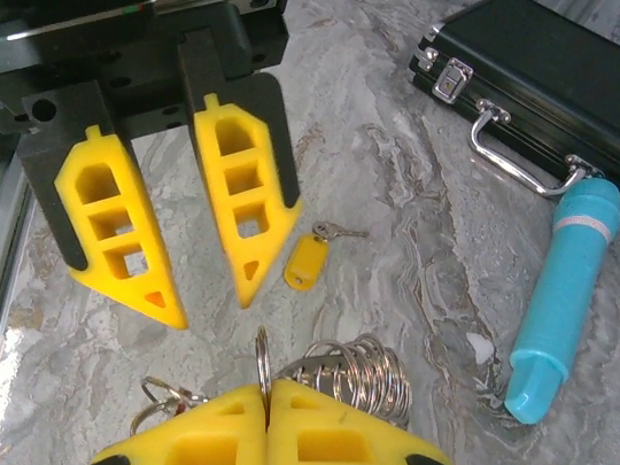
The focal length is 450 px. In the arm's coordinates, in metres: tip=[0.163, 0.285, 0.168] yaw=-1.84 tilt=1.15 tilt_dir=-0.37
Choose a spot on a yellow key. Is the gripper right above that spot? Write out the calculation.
Yellow key: at (307, 262)
Going straight down, the gripper lands: below the image
Offset right in the image ≈ 0.062 m
Offset up in the image ≈ 0.150 m
Image right, in the arm's axes = (cos(yaw), sin(yaw)) = (cos(-1.84), sin(-1.84)) = (-0.266, -0.964)
Image up, in the arm's axes = (-sin(yaw), cos(yaw)) = (0.964, -0.266)
Move = offset right · image right + offset up · image up = 0.062 · (-0.266, -0.964) + 0.150 · (0.964, -0.266) = (0.128, -0.100) m
Goal = tip + move = (0.163, 0.285) + (0.128, -0.100) = (0.291, 0.185) m
Length of the move = √(0.128² + (-0.100)²) = 0.162 m
Lined up (within 0.02 m)? 0.162 ≥ 0.02, so no
